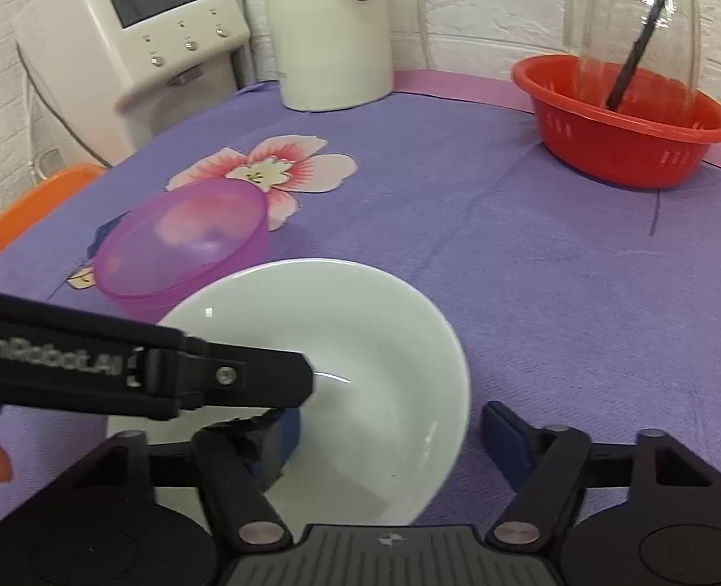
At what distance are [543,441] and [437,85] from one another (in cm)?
43.8

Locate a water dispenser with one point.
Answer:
[153,25]

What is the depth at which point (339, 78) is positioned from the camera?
40.6 cm

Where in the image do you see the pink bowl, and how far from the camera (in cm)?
(187, 242), 25.7 cm

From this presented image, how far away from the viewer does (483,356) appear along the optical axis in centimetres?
18.2

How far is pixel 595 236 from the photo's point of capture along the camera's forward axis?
0.754 ft

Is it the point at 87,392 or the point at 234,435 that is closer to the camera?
the point at 87,392

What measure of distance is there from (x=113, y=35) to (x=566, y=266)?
544mm

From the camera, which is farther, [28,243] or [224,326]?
[28,243]

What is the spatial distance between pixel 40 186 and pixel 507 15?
790mm

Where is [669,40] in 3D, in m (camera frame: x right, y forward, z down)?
(0.208, 0.206, -0.177)

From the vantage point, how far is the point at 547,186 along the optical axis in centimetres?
27.4

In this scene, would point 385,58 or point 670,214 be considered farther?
point 385,58

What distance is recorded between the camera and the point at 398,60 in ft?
1.578

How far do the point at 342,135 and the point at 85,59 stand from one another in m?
0.408

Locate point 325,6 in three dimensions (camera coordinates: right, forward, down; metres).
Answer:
(-0.038, 0.352, -0.275)

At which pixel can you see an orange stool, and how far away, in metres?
(23,211), 0.600 metres

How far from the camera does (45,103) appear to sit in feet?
1.980

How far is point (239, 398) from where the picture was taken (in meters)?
0.102

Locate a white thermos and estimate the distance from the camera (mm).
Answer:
(328, 14), 358 mm

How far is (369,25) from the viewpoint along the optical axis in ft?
1.237
